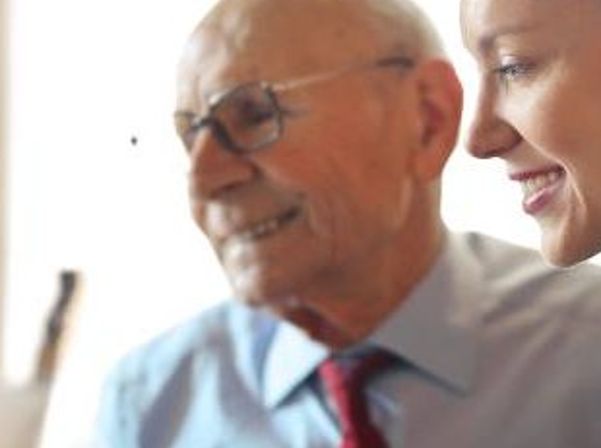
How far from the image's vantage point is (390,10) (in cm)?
186

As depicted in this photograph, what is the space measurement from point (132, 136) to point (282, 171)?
0.79ft

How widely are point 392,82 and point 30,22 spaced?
5.31ft

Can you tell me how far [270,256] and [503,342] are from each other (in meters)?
0.27

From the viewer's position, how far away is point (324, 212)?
1801mm

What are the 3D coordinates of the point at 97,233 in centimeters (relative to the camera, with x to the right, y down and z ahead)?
(-38, 2, 311)

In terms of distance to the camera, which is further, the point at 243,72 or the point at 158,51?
the point at 158,51

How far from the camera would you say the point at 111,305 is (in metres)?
3.00

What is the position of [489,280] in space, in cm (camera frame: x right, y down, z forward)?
(21, 6, 186)

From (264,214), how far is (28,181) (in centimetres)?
157

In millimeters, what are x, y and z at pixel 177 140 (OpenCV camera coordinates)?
(-141, -95, 1905)

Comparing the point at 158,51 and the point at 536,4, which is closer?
the point at 536,4

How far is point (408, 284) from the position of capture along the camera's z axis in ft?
6.05

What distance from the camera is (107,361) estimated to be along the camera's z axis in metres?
2.99

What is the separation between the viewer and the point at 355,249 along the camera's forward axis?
180cm

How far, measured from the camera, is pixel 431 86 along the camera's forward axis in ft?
6.09

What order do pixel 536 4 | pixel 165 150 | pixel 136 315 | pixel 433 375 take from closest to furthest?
pixel 536 4, pixel 433 375, pixel 165 150, pixel 136 315

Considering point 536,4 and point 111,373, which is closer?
point 536,4

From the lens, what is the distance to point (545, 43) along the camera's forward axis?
1117 mm

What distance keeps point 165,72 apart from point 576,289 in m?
1.44

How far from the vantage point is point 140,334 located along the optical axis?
2946 mm

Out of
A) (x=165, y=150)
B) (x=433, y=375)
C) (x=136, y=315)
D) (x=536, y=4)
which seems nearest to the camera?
(x=536, y=4)

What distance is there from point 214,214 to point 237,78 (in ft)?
0.50
